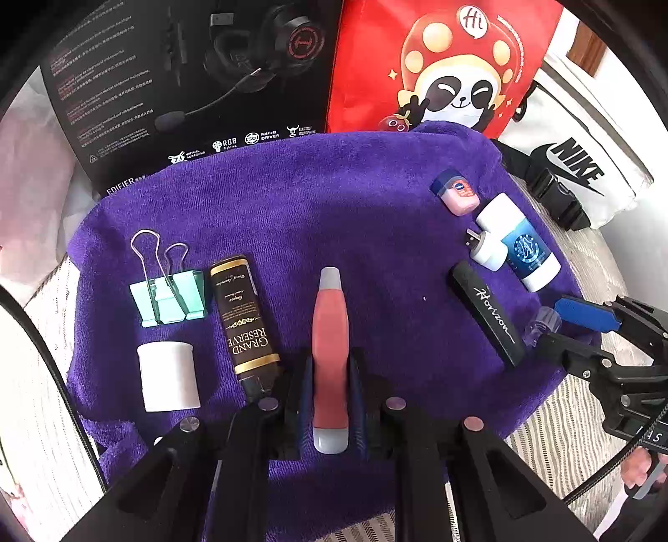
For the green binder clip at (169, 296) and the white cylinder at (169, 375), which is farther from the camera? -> The green binder clip is more distant.
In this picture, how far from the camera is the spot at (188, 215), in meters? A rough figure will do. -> I'd say 0.14 meters.
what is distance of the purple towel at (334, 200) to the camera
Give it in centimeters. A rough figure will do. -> 17 centimeters.
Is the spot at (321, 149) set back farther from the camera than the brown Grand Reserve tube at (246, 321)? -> Yes.
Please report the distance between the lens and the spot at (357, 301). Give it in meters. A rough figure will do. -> 0.14 meters.
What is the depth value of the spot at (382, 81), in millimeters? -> Estimated at 143 millimeters.
